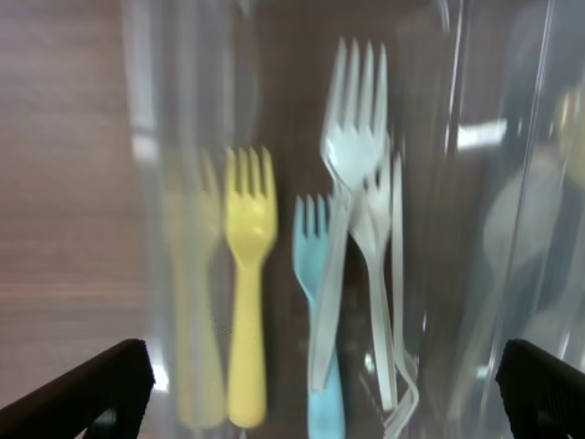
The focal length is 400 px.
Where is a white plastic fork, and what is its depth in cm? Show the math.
Location: (355, 128)
Edge pixels: (316, 390), (368, 44)
Size in pixels = sqrt((368 - 316)**2 + (390 - 44)**2) = 350 px
Actual size ~ 18.9 cm
Distance from the camera = focal length * actual size / size in pixels = 400 * 18.9 / 350 = 21.6 cm
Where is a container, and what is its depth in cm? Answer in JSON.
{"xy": [539, 78], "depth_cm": 20.5}
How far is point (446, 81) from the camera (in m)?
0.20
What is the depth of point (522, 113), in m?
0.21
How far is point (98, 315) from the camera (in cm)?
21.5
